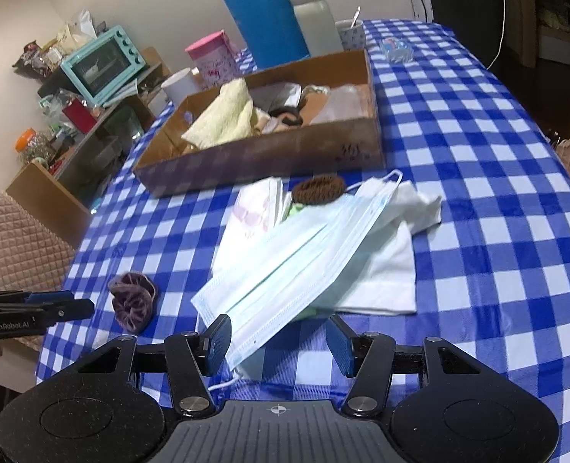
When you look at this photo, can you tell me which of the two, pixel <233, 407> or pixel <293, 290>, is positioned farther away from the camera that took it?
pixel <293, 290>
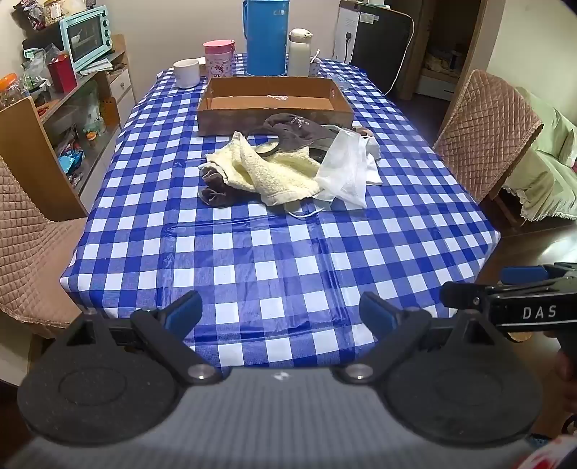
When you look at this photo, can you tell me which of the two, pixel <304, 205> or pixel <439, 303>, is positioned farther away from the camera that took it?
pixel <304, 205>
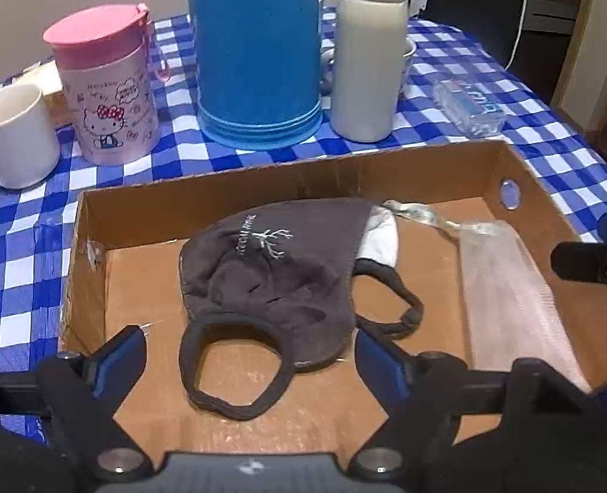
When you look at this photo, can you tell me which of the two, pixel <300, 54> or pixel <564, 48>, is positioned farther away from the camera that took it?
pixel <564, 48>
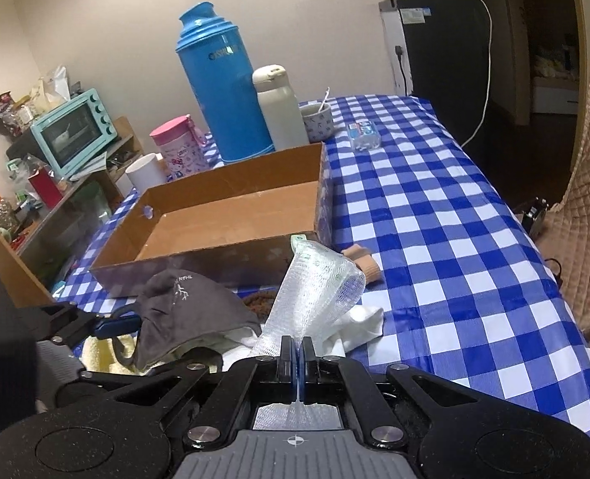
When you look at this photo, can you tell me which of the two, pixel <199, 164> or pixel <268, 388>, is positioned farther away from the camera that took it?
pixel <199, 164>
